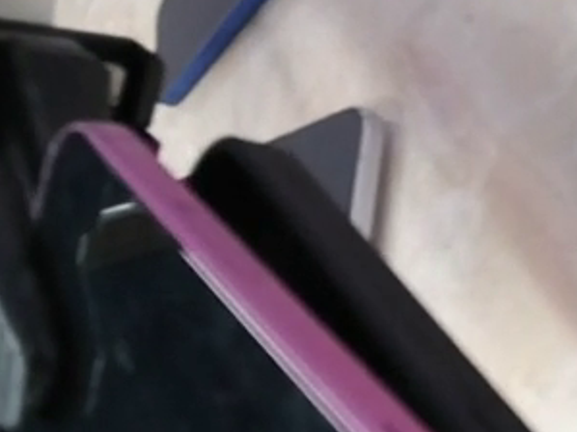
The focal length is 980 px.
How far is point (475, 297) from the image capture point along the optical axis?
0.24 metres

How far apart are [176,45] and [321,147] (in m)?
0.15

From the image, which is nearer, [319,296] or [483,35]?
[319,296]

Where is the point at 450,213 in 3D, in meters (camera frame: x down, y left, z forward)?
(-0.001, -0.044, 0.262)

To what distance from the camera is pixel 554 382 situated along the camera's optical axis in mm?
214

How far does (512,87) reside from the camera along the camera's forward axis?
0.835 feet

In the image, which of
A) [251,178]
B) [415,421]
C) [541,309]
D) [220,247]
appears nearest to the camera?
[415,421]

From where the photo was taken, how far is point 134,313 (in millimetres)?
126

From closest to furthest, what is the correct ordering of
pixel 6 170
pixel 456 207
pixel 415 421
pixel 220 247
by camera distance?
pixel 415 421, pixel 220 247, pixel 6 170, pixel 456 207

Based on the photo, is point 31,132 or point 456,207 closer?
point 31,132

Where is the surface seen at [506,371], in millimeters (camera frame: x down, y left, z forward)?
(37, -52, 228)

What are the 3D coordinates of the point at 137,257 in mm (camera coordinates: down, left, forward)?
(5, 19, 125)

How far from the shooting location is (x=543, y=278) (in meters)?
0.23

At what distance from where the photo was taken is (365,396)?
96mm

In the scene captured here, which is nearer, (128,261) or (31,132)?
(128,261)

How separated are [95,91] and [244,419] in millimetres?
103

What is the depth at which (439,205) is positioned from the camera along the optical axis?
267 millimetres

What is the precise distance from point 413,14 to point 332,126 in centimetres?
4.3

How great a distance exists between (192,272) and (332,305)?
0.056ft

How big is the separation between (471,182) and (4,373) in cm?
14.9

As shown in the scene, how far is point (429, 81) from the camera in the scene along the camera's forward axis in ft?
0.94

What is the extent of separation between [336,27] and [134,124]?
0.422 feet

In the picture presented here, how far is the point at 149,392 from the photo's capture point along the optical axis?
124mm
